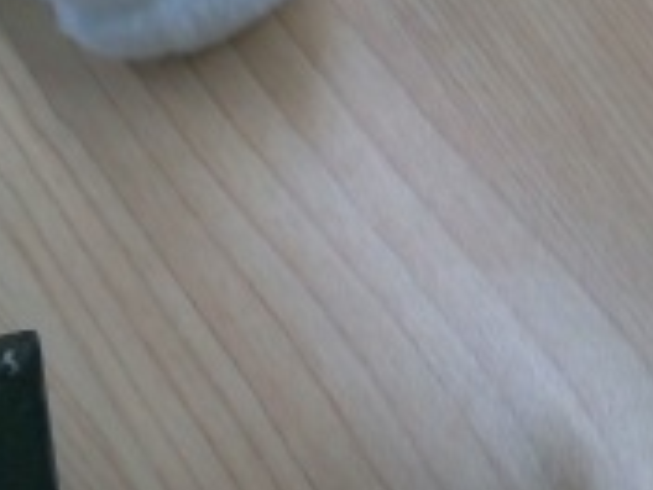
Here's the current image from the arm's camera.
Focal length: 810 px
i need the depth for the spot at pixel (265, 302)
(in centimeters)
14.6 centimeters
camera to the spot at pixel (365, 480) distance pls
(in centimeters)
13.6 centimeters
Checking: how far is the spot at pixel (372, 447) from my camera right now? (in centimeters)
13.8 centimeters
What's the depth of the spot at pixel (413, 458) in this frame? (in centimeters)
13.7 centimeters
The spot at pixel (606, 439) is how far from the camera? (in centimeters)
13.8 centimeters
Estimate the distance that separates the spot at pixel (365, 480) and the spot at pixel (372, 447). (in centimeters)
0.6 centimeters
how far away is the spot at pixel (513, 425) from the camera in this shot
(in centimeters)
13.9 centimeters
